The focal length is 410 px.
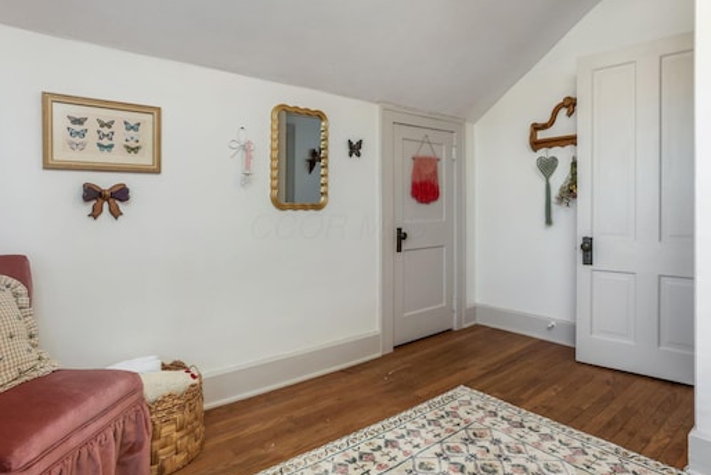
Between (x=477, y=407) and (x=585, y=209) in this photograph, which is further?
(x=585, y=209)

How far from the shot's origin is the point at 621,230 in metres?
3.03

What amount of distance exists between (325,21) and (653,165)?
2.39 m

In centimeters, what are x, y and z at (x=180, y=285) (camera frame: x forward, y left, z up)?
(235, 101, -28)

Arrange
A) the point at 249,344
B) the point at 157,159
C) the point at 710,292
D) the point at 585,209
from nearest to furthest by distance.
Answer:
1. the point at 710,292
2. the point at 157,159
3. the point at 249,344
4. the point at 585,209

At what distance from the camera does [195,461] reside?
1951 mm

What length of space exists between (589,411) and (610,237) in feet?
4.19

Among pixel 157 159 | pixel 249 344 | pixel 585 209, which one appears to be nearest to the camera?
pixel 157 159

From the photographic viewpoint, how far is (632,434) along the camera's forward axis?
7.33 ft

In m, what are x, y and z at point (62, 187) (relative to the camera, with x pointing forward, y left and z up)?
(1.96, 1.44, 0.25)

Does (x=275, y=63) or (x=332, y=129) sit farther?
(x=332, y=129)

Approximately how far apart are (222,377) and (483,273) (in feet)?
9.15

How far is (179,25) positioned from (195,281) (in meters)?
1.40

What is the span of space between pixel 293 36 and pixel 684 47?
2.48 metres

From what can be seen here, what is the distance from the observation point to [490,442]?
2.13 meters

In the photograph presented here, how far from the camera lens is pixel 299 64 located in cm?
264

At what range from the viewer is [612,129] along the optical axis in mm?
3032

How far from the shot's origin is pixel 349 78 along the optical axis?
291cm

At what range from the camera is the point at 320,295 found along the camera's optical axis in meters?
3.02

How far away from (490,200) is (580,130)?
1.12 m

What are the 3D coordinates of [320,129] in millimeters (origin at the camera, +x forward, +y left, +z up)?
(2945, 258, 782)

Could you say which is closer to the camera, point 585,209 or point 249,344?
point 249,344

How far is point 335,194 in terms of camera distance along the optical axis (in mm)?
3064
